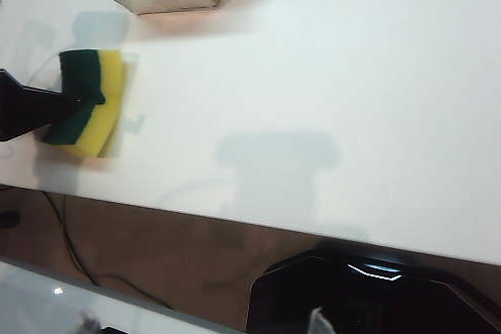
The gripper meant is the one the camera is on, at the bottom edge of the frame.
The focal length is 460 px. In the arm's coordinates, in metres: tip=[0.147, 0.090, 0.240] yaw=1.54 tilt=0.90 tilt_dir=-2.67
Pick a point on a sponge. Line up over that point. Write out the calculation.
Sponge: pixel (93, 73)
Where the gripper would land: (426, 269)
Offset right in the image: about -0.286 m
Offset up in the image: about 0.164 m
Image right, in the arm's axes = (cos(yaw), sin(yaw)) = (cos(1.54), sin(1.54)) = (0.031, 1.000)
Image up, in the arm's axes = (-sin(yaw), cos(yaw)) = (-1.000, 0.031)
Move = offset right * image right + offset up * image up = -0.286 * (0.031, 1.000) + 0.164 * (-1.000, 0.031) = (-0.173, -0.281) m
Target = tip + move = (0.147, 0.090) + (-0.173, -0.281) = (-0.026, -0.191) m
Length of the move = sqrt((-0.173)^2 + (-0.281)^2) = 0.330 m
Lined up before the move (within 0.02 m)? 0.330 >= 0.02, so no
